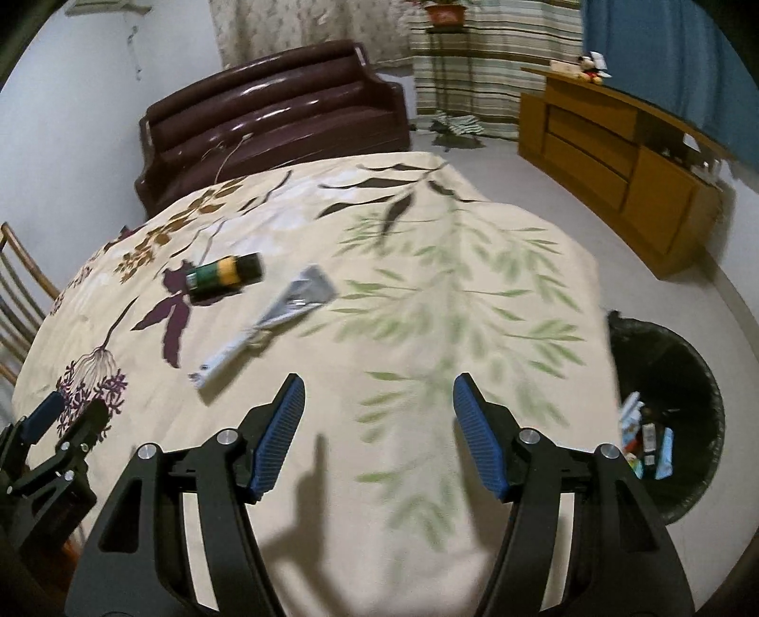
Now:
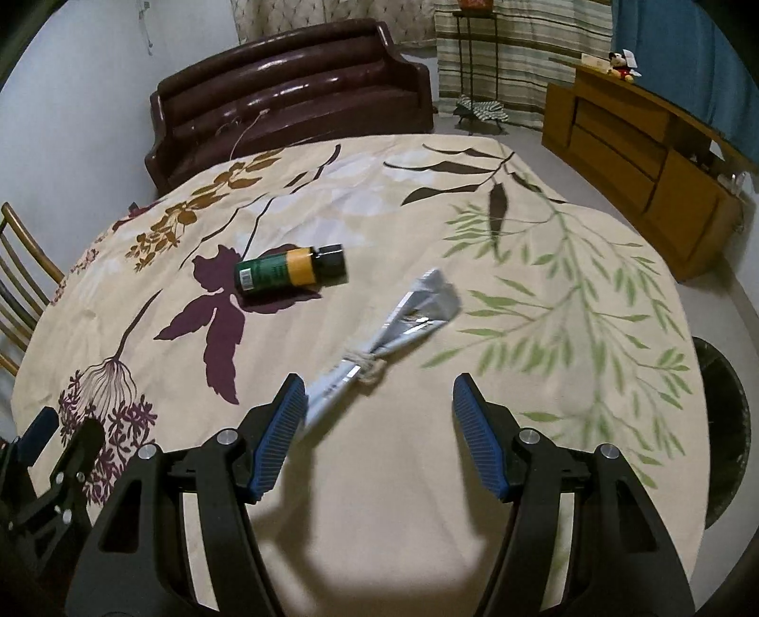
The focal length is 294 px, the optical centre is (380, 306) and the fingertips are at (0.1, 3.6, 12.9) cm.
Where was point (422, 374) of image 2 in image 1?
[296, 342]
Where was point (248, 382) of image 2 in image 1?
[187, 353]
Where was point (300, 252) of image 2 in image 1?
[228, 260]
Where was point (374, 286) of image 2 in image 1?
[281, 282]
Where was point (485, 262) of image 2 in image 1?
[366, 257]
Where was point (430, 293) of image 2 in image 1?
[306, 282]
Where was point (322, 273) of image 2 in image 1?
[244, 275]
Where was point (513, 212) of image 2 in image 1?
[409, 214]
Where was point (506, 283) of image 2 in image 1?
[381, 272]
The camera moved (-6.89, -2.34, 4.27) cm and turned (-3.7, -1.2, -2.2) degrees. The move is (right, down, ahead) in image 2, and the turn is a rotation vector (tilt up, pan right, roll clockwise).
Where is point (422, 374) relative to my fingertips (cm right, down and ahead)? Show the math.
Match in image 1: (296, 342)
Lens distortion: small
With the camera's turn undone = (296, 342) rotated by (3.7, 1.2, 2.2) degrees = (302, 320)
Parallax in x = 302 - 422 = -120 px
Pixels from centre = 302 - 380 = -78 px
Depth = (focal length * move right - pixels from centre * move ahead) / parallax = (294 * (-6.89) - (-78) * 4.27) / (-120) = (-2025.66 - (-333.06)) / (-120) = -1692.6 / (-120) = 14.1 cm
Right of the camera = (x - centre x) * depth / focal length = (422 - 380) * 14.1 / 294 = 2.0 cm
Down from the camera = (y - centre y) * depth / focal length = (374 - 306) * 14.1 / 294 = 3.3 cm
From the fingertips = (right, down, depth) - fingertips = (2.0, 3.3, 14.1) - (0.1, 3.6, 12.9) = (1.9, -0.3, 1.2) cm
Between the fingers? maybe
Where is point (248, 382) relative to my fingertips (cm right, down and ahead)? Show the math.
Match in image 1: (187, 353)
Lens distortion: significant, but it mostly cancels in the depth
With the camera's turn undone = (187, 353) rotated by (3.7, 1.2, 2.2) degrees = (196, 326)
Parallax in y = 326 - 382 = -56 px
Pixels from centre = 326 - 306 = 20 px
Depth = (focal length * move down - pixels from centre * move ahead) / parallax = (294 * (-2.34) - 20 * 4.27) / (-56) = (-687.96 - 85.4) / (-56) = -773.36 / (-56) = 13.8 cm
Right of the camera ≈ -6.8 cm
Down from the camera ≈ 4.0 cm
From the fingertips = (right, down, depth) - fingertips = (-6.8, 4.0, 13.8) - (0.1, 3.6, 12.9) = (-6.9, 0.4, 0.9) cm
Between the fingers? no
